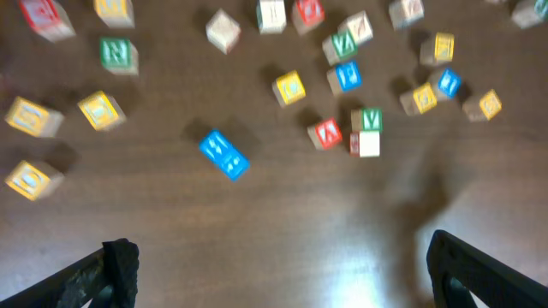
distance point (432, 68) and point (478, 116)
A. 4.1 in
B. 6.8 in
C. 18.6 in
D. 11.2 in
A.
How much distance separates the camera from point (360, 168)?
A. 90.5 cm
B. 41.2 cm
B.
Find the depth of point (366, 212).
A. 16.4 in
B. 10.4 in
A.
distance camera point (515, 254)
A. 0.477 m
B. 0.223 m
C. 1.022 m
A.
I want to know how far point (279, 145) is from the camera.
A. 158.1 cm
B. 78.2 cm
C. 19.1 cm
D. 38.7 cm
D.
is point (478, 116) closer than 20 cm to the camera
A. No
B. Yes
A.
